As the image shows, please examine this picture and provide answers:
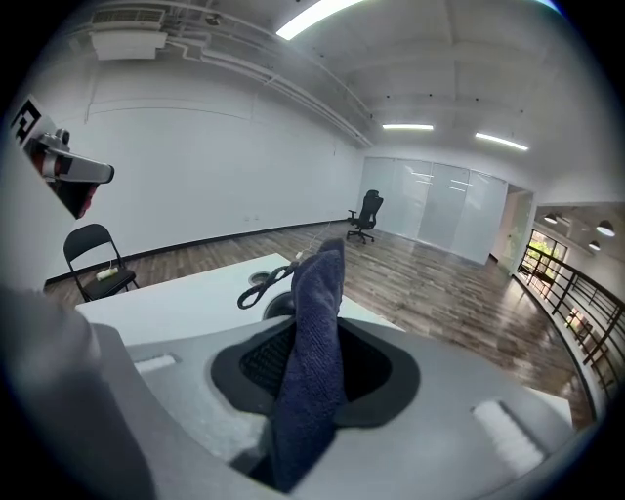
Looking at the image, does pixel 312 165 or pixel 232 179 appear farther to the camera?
pixel 312 165

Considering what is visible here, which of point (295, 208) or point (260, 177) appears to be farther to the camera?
point (295, 208)

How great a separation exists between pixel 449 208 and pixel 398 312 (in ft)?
11.160

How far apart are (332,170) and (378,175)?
144.5 centimetres

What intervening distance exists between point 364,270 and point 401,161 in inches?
136.62

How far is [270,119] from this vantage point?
2.066 metres

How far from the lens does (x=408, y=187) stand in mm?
3437

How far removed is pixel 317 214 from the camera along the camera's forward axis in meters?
3.706

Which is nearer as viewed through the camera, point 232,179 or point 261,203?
point 232,179

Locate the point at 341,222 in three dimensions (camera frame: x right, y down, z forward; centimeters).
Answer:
(75.8, -80.2, 454.7)

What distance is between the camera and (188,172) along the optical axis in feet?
5.232

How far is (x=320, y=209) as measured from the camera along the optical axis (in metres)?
3.723

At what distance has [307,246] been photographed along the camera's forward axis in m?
2.462

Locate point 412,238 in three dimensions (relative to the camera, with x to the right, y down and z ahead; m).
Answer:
(2.624, -0.248, 3.656)

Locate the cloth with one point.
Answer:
(314, 353)

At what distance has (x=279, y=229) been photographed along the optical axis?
3.079m

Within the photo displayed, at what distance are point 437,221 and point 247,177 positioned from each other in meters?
4.388

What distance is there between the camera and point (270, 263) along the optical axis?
39.7 cm
